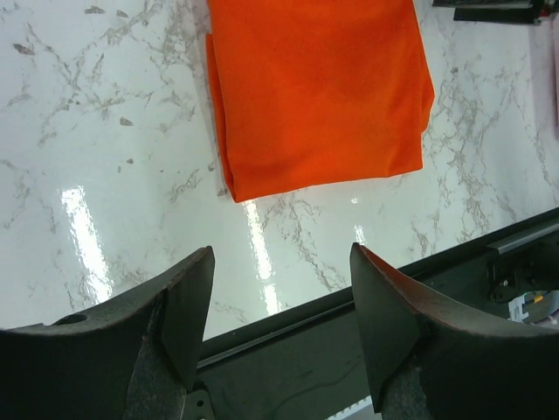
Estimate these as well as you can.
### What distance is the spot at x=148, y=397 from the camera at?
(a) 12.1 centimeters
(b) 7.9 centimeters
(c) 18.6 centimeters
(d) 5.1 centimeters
(b)

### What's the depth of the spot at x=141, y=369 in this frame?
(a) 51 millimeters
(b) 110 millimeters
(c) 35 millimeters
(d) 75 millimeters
(d)

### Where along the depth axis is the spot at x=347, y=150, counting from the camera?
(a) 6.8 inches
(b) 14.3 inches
(b)

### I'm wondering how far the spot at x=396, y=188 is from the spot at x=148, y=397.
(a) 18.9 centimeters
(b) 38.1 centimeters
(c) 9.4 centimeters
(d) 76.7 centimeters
(b)

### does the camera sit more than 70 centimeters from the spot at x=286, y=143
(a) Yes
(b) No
(b)

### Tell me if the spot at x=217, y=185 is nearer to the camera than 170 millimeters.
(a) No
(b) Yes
(a)

